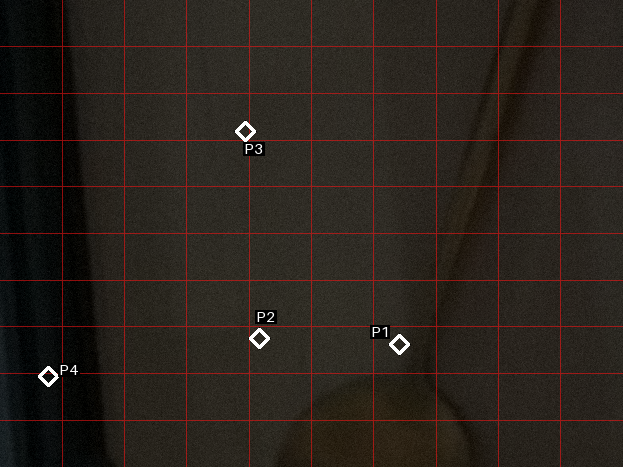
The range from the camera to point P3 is 290mm.
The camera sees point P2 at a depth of 284mm.
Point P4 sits 300mm from the camera.
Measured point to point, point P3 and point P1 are 74mm apart.
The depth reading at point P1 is 266mm.
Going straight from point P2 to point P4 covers 67mm.
